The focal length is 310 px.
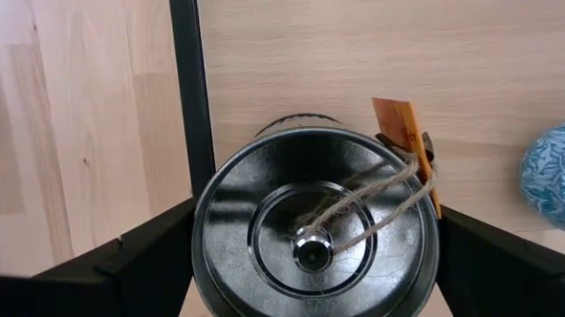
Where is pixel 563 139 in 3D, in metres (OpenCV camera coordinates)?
(0.140, -0.009, 0.152)

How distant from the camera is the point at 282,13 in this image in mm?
176

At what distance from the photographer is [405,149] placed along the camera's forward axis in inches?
3.91

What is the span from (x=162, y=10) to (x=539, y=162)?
0.339 meters

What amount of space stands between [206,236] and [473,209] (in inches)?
6.50

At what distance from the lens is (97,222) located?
0.342 metres

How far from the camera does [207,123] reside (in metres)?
0.177

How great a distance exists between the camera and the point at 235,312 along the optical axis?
0.303 feet

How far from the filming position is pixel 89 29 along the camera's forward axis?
0.322 m

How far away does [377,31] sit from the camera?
17.5cm

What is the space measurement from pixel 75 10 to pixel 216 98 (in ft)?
0.833

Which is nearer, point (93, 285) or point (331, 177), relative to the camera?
point (93, 285)

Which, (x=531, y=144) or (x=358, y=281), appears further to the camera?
(x=531, y=144)

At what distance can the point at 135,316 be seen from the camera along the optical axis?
0.213 feet

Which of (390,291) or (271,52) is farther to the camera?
(271,52)

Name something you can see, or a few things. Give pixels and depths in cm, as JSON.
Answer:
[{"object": "shiny silver holder", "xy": [313, 243], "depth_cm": 8.3}]

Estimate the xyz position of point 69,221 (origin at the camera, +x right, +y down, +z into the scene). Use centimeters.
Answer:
(-23.7, 7.1, 34.2)

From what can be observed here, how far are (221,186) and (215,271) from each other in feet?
0.087
